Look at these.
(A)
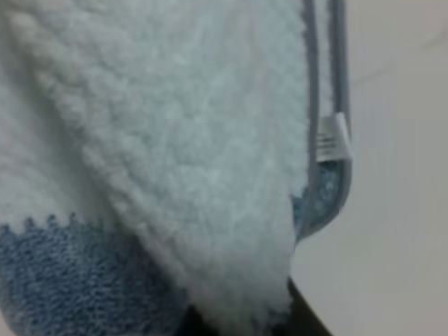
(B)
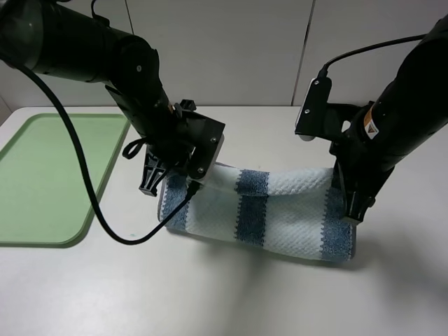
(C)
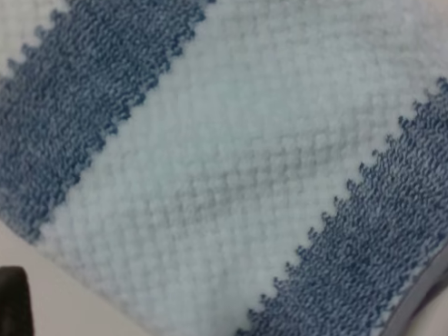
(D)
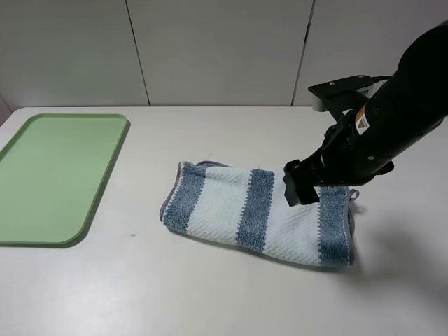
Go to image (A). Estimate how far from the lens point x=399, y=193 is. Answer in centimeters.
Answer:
Somewhere near 29.0 cm.
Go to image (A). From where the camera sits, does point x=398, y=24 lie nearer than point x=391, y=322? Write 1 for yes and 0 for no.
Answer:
1
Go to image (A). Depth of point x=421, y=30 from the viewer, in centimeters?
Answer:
The depth is 27.1 cm.
